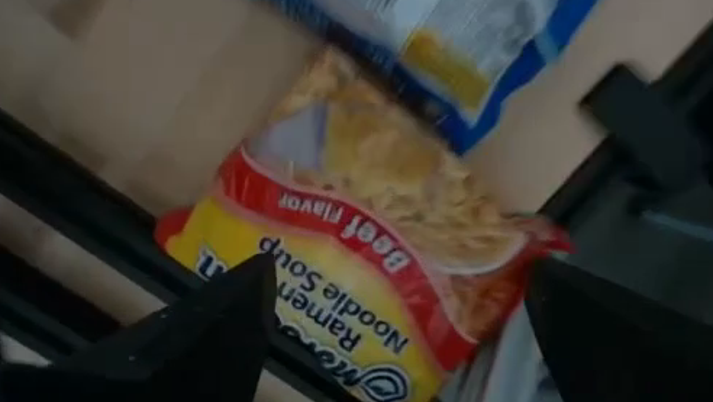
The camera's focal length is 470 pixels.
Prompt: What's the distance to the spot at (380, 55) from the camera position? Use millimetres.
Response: about 171 millimetres

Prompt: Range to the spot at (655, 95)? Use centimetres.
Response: about 19.9 centimetres

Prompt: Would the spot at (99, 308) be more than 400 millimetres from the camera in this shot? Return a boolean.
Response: false

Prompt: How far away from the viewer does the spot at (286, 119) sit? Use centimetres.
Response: about 16.7 centimetres

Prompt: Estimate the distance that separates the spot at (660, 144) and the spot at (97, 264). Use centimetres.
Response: about 25.8 centimetres

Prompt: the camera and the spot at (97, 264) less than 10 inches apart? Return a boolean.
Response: true

